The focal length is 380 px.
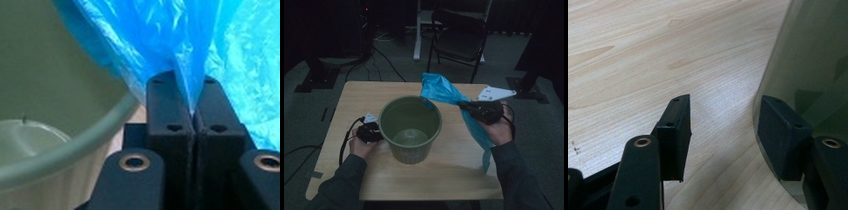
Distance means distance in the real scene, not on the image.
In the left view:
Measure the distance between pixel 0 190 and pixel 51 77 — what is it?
189 mm

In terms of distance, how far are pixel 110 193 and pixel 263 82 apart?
8.6 cm

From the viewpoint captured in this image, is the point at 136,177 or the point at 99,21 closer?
the point at 136,177

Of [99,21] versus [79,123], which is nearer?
[99,21]

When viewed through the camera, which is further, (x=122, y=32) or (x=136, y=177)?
(x=122, y=32)

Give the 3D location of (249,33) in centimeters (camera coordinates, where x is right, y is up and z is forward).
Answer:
(4.0, 2.6, 13.8)

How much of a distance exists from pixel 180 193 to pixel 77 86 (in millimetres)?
272

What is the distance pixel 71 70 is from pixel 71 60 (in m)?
0.011

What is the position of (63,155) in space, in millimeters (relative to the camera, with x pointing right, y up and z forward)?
(-37, -24, 185)

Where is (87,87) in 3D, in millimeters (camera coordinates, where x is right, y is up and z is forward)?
(-46, 16, 338)

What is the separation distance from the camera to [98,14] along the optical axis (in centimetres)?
12.8

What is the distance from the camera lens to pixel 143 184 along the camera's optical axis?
67 mm

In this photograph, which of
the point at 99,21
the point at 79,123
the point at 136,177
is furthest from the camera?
the point at 79,123

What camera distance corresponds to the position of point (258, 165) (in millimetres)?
72

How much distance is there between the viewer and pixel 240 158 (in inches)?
2.93

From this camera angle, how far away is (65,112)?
0.371 meters

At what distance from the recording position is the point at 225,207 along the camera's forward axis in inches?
3.27

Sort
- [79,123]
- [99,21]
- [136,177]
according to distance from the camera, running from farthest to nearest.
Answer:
[79,123] → [99,21] → [136,177]

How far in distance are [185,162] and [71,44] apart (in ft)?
0.841

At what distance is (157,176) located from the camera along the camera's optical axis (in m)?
0.069

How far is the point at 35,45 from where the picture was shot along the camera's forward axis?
0.331 m

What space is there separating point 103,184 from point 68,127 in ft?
1.054

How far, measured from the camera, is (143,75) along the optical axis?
12.4cm
